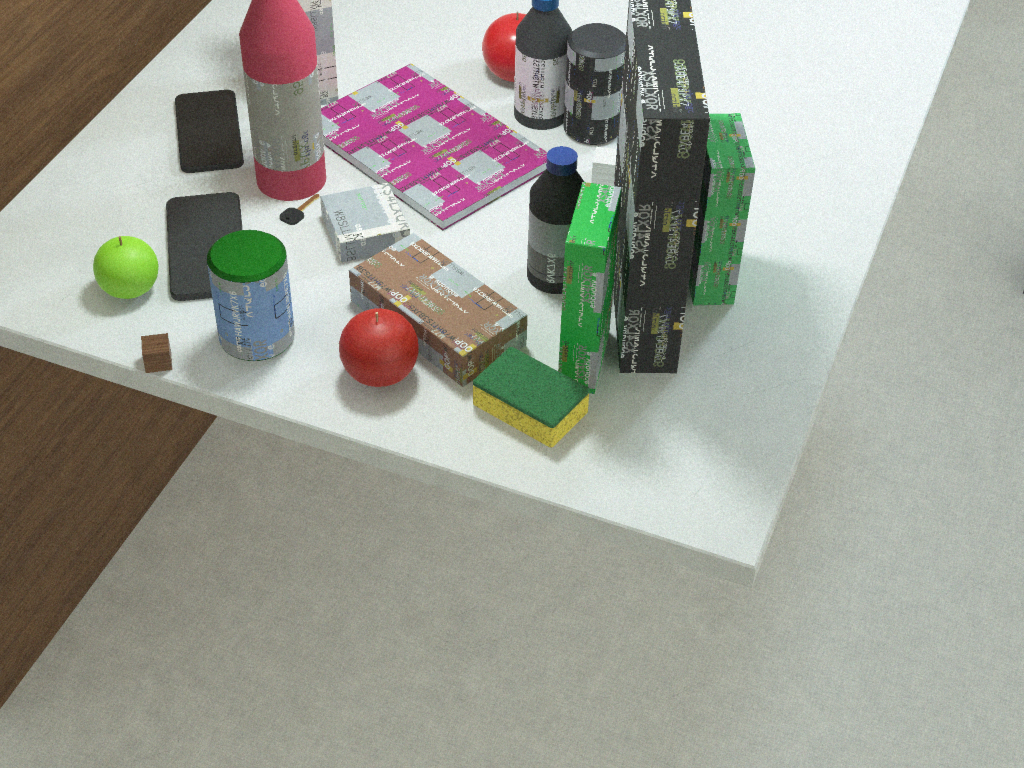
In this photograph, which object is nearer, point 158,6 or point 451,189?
point 451,189

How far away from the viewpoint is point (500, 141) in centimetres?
178.4

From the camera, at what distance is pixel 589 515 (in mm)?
1426

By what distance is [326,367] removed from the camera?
1549 mm

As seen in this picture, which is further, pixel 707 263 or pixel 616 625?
pixel 616 625

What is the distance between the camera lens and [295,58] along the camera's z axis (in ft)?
5.26

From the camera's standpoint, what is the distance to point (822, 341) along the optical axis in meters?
1.59

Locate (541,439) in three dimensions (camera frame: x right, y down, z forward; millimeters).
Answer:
(27, 51, 1479)

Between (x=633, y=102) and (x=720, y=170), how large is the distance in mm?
123

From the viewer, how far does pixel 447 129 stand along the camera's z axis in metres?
1.80

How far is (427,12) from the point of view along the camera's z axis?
78.36 inches

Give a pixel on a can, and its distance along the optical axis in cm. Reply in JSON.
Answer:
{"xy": [251, 294], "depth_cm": 148.7}

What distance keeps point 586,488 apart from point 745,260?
362 millimetres

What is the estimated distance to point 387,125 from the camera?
1801 mm

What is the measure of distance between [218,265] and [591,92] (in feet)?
1.62

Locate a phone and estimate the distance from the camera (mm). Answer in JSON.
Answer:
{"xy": [208, 131], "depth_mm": 1797}

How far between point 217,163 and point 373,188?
18.8cm

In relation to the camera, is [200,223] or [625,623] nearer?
[200,223]

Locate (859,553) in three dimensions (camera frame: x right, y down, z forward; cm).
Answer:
(52.5, 25.6, 242.5)
